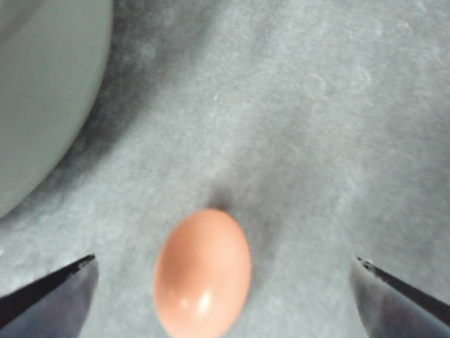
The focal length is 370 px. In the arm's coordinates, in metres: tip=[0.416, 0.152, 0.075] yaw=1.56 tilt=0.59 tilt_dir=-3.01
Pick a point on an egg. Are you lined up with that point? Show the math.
Egg: pixel (203, 276)
Going straight down, the gripper lands at: (235, 266)
Error right in the image ≈ -0.013 m
Error up in the image ≈ -0.004 m
Image right, in the arm's axes = (cos(yaw), sin(yaw)) = (cos(1.56), sin(1.56)) = (0.011, 1.000)
Image up, in the arm's axes = (-sin(yaw), cos(yaw)) = (-1.000, 0.011)
Move = error right × image right + error up × image up = -0.013 × (0.011, 1.000) + (-0.004) × (-1.000, 0.011) = (0.004, -0.013) m
New position = tip + move = (0.416, 0.152) + (0.004, -0.013) = (0.420, 0.139) m
Distance to move = √(0.004² + (-0.013)²) = 0.014 m
Lined up (within 0.02 m)? 0.014 < 0.02, so yes
